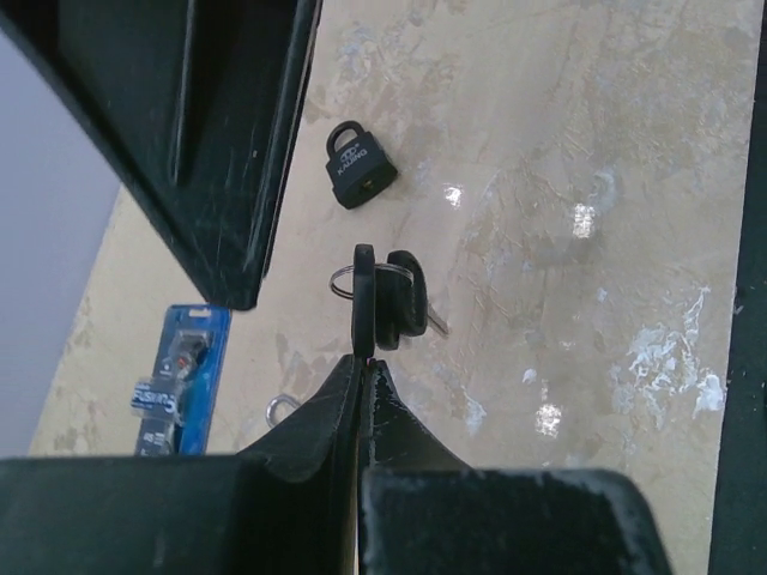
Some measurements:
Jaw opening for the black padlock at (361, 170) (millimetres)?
Approximately 52 millimetres.
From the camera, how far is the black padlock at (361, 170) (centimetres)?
Approximately 39.6 centimetres.
